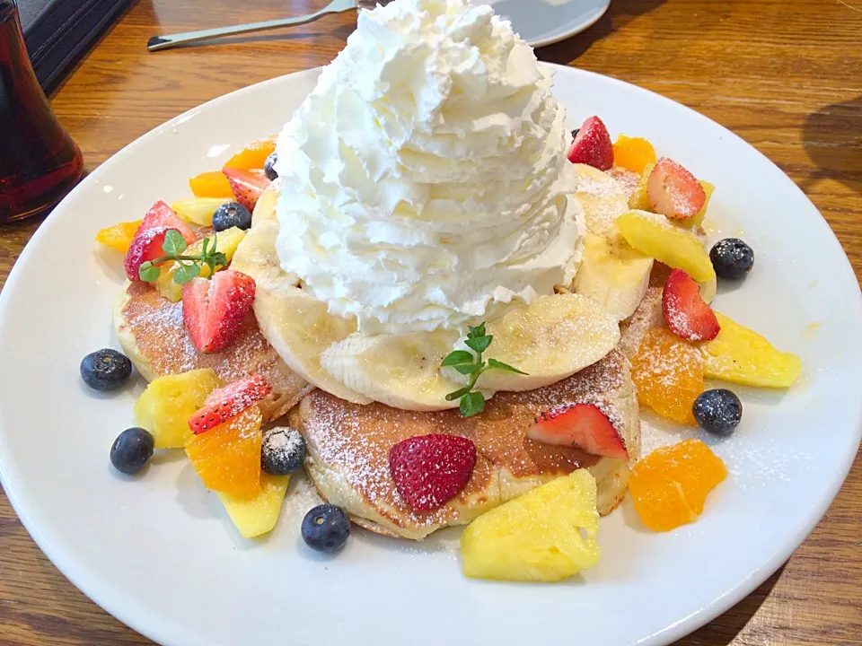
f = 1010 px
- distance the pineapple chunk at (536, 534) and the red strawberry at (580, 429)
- around 3.7 centimetres
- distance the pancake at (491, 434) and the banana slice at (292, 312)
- around 7.7 centimetres
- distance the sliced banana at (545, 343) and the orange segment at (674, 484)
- around 5.8 centimetres
